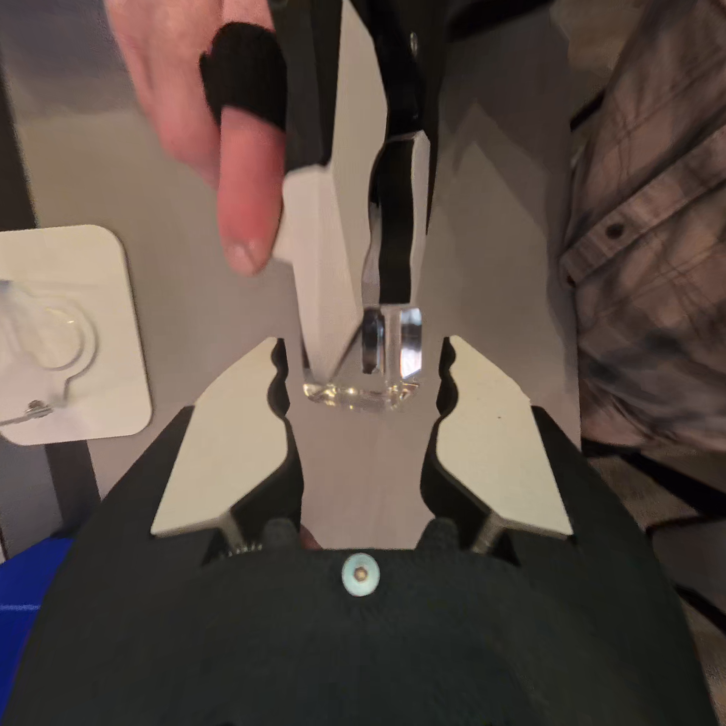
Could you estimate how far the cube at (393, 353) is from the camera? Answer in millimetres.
104 mm

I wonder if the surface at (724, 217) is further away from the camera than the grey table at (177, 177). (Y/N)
N

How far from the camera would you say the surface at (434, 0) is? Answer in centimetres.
11.1 cm

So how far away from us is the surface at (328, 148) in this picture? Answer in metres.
0.076 m

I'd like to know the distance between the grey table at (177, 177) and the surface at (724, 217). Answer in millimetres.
469 mm

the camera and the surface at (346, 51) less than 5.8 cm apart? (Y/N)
N

